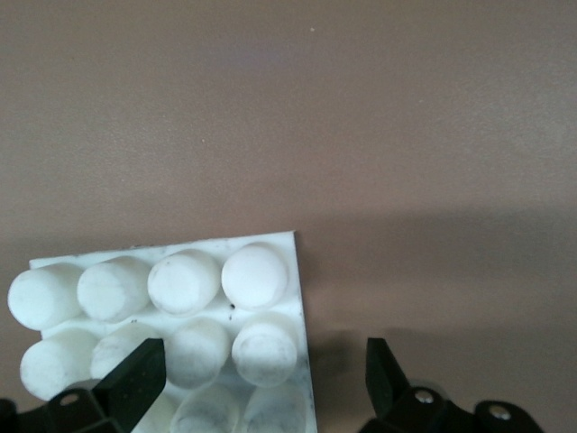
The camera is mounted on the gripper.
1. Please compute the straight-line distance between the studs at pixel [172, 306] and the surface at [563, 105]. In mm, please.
183
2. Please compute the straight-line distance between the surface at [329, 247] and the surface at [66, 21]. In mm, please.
160
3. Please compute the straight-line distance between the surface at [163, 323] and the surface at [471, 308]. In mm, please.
140
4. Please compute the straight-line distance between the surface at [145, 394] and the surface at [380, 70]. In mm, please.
163
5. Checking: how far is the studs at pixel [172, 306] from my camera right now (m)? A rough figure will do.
0.14
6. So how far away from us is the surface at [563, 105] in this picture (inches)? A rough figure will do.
6
